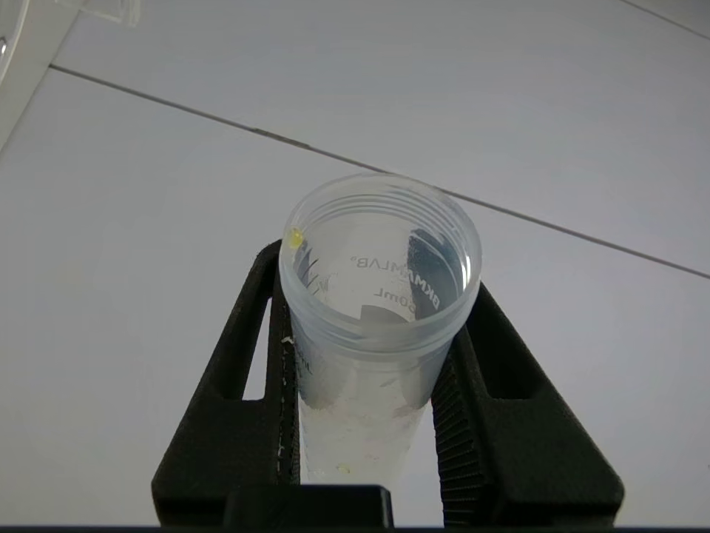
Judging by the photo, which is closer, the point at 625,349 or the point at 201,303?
the point at 201,303

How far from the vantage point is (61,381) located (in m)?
0.25

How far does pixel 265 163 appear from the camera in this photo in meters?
0.36

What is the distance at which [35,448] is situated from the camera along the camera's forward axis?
235mm

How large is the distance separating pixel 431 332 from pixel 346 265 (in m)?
0.06

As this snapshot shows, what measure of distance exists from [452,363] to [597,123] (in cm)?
46.3

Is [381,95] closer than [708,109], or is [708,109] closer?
[381,95]

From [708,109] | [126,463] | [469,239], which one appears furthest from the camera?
[708,109]

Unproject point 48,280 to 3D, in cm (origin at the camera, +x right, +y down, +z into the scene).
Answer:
(-18.1, 0.8, 26.9)

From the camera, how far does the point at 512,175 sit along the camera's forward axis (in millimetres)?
436

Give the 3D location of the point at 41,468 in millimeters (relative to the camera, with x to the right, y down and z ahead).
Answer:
(-162, 104, 233)

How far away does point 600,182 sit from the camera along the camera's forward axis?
18.35 inches

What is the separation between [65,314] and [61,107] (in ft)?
0.49

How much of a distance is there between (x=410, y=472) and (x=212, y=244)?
0.19m

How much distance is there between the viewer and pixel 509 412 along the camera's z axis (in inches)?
4.21

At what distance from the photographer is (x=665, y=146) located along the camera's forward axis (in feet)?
1.71

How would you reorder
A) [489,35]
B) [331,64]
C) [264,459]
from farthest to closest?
[489,35]
[331,64]
[264,459]

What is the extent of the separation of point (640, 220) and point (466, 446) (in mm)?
433

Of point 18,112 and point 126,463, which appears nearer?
point 126,463

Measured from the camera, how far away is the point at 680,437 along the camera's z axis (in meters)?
0.38

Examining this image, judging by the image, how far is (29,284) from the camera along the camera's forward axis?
265 mm

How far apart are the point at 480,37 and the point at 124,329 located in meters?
0.43

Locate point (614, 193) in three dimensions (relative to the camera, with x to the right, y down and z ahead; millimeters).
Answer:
(240, -67, 466)
